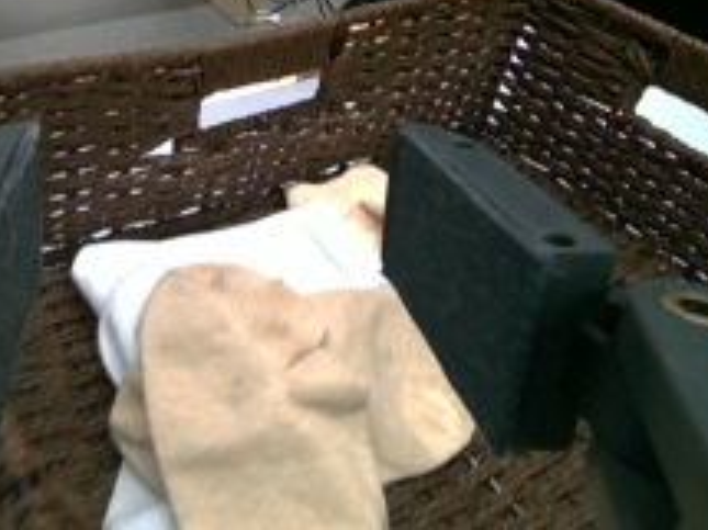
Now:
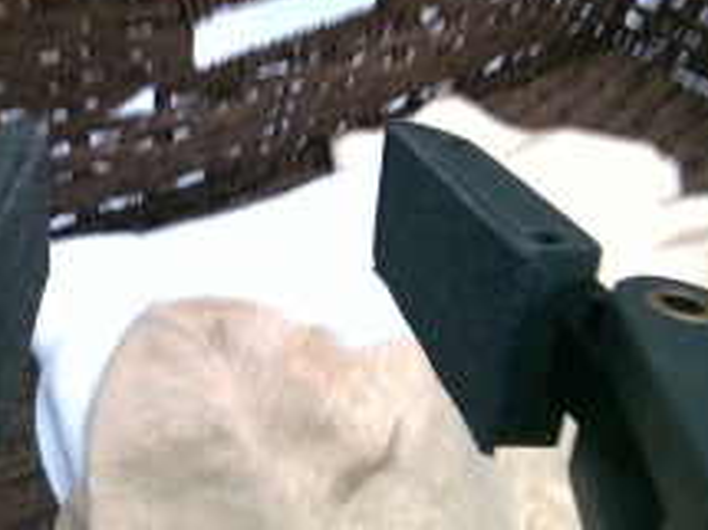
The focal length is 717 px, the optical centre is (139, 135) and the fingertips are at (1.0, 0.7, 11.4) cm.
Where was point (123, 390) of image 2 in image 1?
[161, 309]
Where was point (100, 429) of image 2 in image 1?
[147, 330]
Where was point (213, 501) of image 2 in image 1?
[218, 363]
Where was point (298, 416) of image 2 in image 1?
[267, 321]
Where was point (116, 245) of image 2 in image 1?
[142, 247]
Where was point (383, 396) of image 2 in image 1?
[319, 318]
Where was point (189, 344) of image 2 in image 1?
[199, 285]
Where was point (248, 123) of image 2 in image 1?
[231, 169]
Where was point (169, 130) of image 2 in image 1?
[181, 168]
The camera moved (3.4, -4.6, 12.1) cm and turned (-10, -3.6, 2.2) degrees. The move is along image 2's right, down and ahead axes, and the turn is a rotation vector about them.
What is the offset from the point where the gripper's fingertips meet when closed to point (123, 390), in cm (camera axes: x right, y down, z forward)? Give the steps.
Same point in image 1: (161, 309)
Lens distortion: small
With the camera's turn undone = (161, 309) rotated by (10, 3.6, -2.2) degrees = (209, 179)
Shift in y = 179 − 390 = -211 px
Pixels from centre = 179 − 135 = 44 px
Depth = (focal length × move down − pixels from centre × move ahead) / shift = (717 × (-4.6) − 44 × 12.1) / (-211) = (-3298.2 − 532.4) / (-211) = -3830.6 / (-211) = 18.2 cm
Right of the camera = (x − centre x) × depth / focal length = (123 − 139) × 18.2 / 717 = -0.4 cm
Down from the camera = (y − centre y) × depth / focal length = (390 − 135) × 18.2 / 717 = 6.5 cm
Offset = (right, down, depth) − fingertips = (-0.4, 6.5, 18.2) − (1.0, 0.7, 11.4) = (-1.4, 5.8, 6.8) cm
Would the fingertips close on that exact spot? no
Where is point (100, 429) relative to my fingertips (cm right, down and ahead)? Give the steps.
Same point in image 1: (147, 330)
Lens distortion: small
With the camera's turn undone = (147, 330) rotated by (10, 3.6, -2.2) degrees = (196, 200)
Shift in y = 200 − 429 = -229 px
Pixels from centre = 200 − 135 = 65 px
Depth = (focal length × move down − pixels from centre × move ahead) / shift = (717 × (-4.6) − 65 × 12.1) / (-229) = (-3298.2 − 786.5) / (-229) = -4084.7 / (-229) = 17.8 cm
Right of the camera = (x − centre x) × depth / focal length = (100 − 139) × 17.8 / 717 = -1.0 cm
Down from the camera = (y − centre y) × depth / focal length = (429 − 135) × 17.8 / 717 = 7.3 cm
Offset = (right, down, depth) − fingertips = (-1.0, 7.3, 17.8) − (1.0, 0.7, 11.4) = (-2.0, 6.6, 6.4) cm
Would the fingertips close on that exact spot? no
